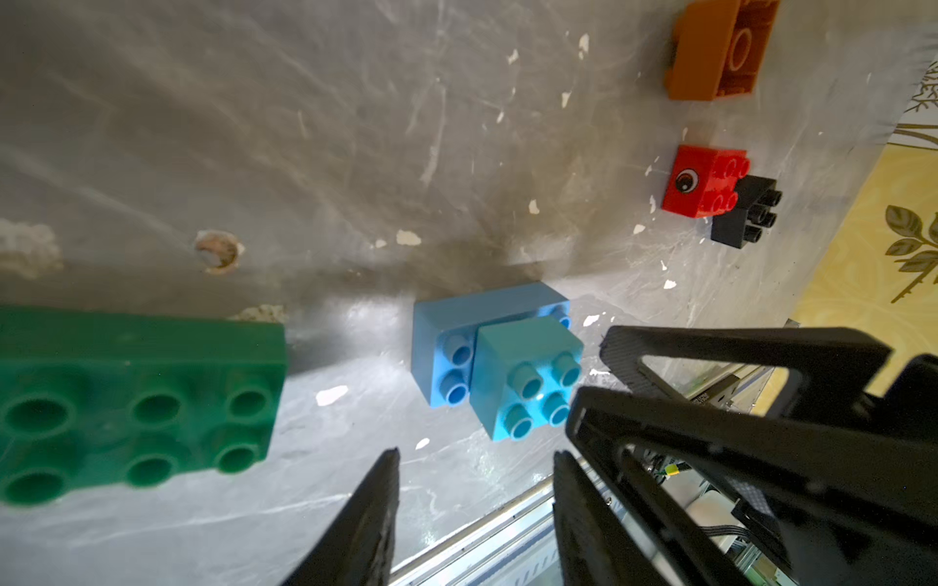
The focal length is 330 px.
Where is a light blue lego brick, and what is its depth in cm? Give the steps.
Position in the image: (529, 352)
Opposite edges: (472, 374), (574, 384)
Apparent span = √((574 − 472)² + (384 − 374)²) = 102 px
Real span ≈ 3.5 cm
Distance = focal length × real span / apparent span = 330 × 3.5 / 102 = 11.3 cm
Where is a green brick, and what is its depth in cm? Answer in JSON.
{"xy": [135, 399], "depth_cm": 6.7}
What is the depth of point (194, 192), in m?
0.08
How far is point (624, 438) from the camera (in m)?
0.12
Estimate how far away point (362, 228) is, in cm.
10.0
